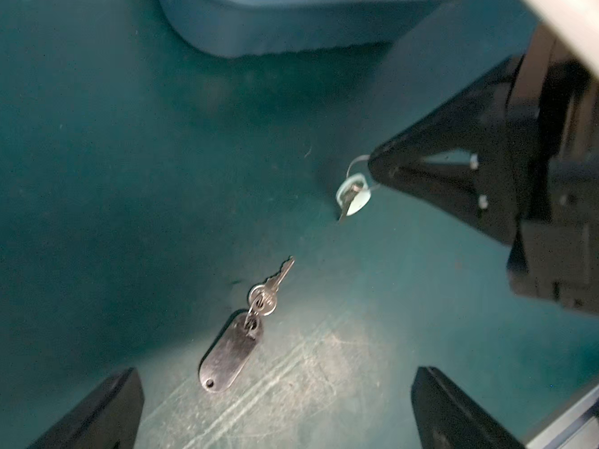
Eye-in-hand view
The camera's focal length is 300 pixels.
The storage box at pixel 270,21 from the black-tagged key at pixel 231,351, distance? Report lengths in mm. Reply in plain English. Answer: My estimate is 182 millimeters.
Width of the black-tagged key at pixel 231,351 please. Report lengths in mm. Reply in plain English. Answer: Maybe 23 millimeters.
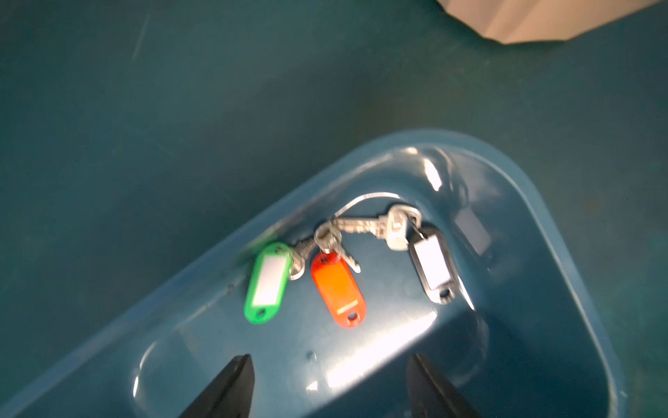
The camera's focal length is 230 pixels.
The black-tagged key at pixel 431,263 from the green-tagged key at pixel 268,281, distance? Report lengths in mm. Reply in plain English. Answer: My estimate is 95 millimeters.
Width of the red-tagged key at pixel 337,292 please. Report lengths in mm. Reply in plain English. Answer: Maybe 22 millimeters.
